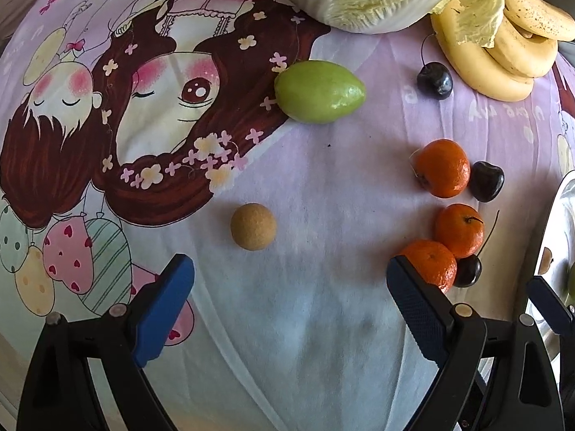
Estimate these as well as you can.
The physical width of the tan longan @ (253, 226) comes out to 2.1 centimetres.
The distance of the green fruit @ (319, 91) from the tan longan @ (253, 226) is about 6.7 centimetres.
